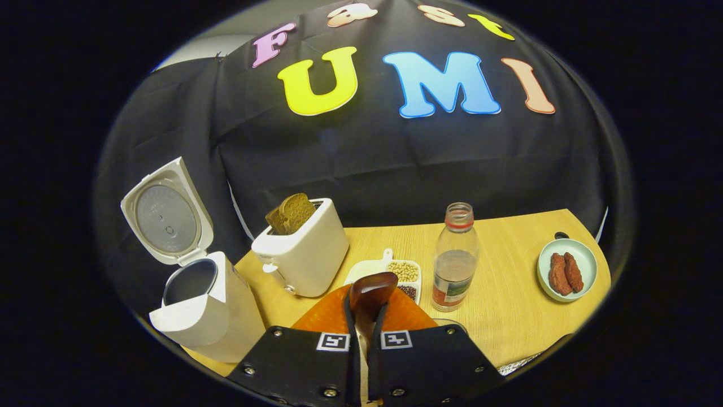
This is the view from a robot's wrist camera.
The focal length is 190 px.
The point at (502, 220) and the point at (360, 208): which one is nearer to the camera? point at (502, 220)
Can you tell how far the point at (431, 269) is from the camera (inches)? 14.5
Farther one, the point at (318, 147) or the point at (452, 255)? point at (318, 147)
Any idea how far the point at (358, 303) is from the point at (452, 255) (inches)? 5.6
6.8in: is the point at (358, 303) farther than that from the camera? no
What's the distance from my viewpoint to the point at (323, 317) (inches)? 3.4
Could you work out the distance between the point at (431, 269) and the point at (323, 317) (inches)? 13.4
